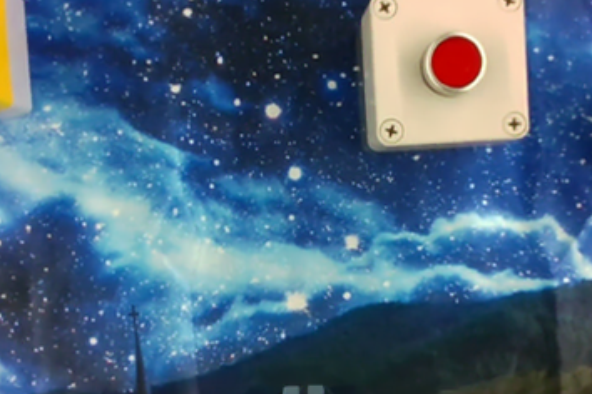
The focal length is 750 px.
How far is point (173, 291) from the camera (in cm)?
44.7
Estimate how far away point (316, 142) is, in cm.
44.7
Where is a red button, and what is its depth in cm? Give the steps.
Pixel: (454, 57)
Endpoints: (427, 64), (484, 64)
Apparent size = 484 - 427 = 57 px
Real size ~ 2.7 cm
Depth = focal length * real size / apparent size = 750 * 2.7 / 57 = 35.5 cm
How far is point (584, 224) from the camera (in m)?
0.453
